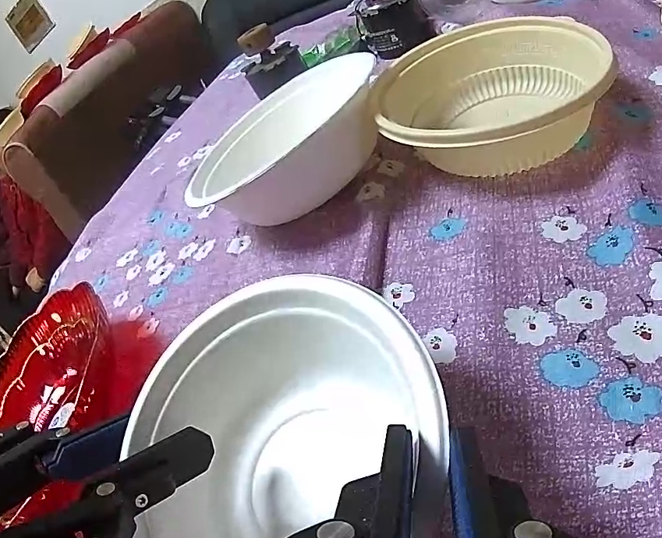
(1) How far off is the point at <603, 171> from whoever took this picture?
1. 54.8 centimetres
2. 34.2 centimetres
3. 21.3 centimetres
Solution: 3
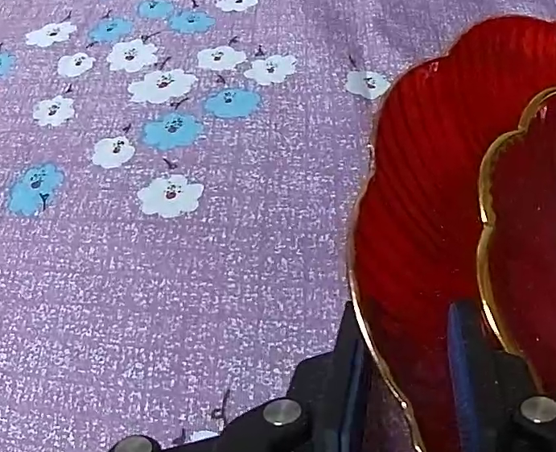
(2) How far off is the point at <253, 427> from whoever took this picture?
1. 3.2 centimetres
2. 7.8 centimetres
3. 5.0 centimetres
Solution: 2
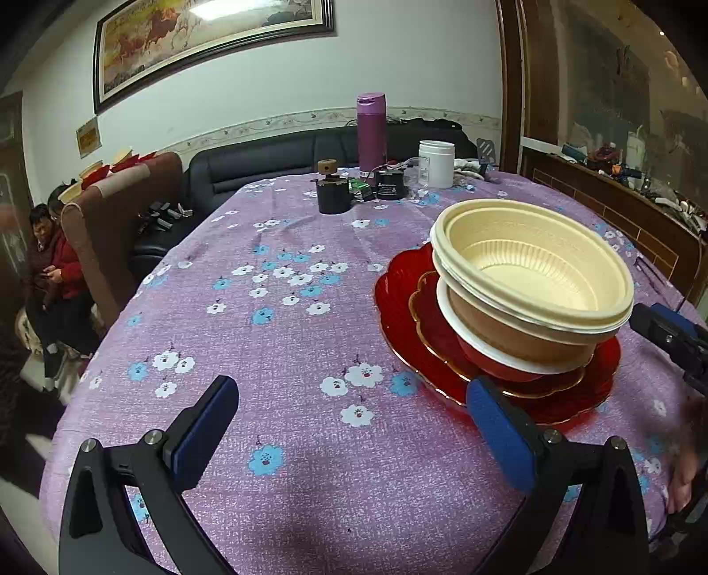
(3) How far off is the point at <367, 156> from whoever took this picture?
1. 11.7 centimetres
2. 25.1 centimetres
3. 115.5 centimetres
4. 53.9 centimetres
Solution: 4
